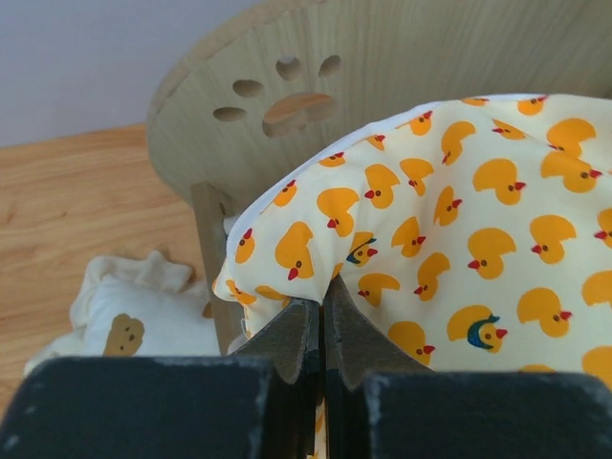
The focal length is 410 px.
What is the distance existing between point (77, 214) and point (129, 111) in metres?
0.122

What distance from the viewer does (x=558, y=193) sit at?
5.02 inches

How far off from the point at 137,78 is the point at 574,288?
1.327 ft

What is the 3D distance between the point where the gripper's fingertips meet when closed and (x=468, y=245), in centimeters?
5.2

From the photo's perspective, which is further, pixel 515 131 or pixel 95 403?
pixel 515 131

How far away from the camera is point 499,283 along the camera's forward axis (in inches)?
5.01

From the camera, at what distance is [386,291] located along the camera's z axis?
5.56 inches

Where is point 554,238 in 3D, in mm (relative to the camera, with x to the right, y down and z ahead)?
(79, 3, 127)

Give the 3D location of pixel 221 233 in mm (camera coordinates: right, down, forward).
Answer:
(-63, 3, 312)

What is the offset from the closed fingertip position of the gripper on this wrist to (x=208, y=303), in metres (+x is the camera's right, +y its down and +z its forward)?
(-0.090, 0.046, 0.215)

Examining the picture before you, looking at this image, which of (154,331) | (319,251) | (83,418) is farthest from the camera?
(154,331)

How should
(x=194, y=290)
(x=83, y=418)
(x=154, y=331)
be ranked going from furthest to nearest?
(x=194, y=290)
(x=154, y=331)
(x=83, y=418)

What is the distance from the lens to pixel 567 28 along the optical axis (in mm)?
230

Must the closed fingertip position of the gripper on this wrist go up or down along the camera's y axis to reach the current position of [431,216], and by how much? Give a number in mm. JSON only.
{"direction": "up", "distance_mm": 23}

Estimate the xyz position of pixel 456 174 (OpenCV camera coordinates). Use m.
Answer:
(0.052, -0.019, 0.139)

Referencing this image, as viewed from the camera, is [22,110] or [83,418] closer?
[83,418]

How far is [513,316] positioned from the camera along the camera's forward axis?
0.125 metres

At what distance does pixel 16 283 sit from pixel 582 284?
49.3 centimetres

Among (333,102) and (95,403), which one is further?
(333,102)

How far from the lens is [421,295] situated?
137 millimetres

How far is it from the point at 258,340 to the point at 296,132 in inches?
7.98

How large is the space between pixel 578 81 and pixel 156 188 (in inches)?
15.57

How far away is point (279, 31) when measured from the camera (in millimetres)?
186

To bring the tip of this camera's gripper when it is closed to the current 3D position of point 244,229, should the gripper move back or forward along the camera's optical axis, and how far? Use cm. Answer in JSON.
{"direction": "back", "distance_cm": 1.8}

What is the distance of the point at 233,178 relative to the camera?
0.310 m

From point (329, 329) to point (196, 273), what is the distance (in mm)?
343

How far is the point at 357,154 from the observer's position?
0.143 m
